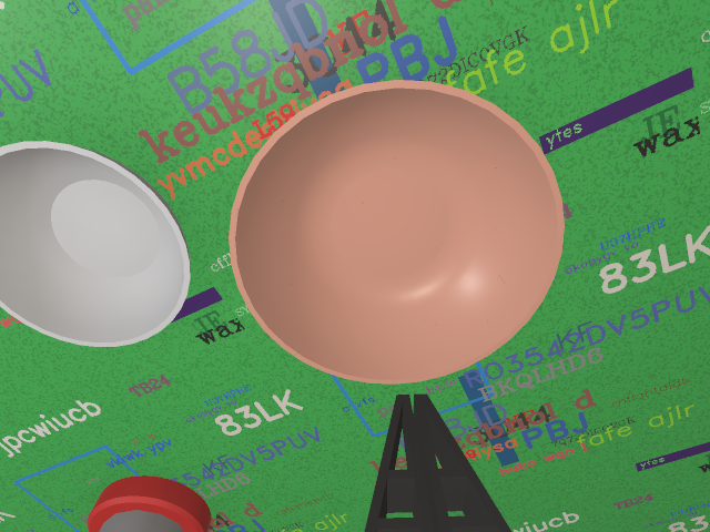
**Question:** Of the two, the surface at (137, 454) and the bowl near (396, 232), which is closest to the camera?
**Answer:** bowl near (396, 232)

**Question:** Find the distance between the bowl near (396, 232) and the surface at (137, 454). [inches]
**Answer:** 10.2

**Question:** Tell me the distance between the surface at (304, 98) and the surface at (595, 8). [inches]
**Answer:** 5.4

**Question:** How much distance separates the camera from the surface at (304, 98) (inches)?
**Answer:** 8.5

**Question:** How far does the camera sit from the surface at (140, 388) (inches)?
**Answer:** 11.9

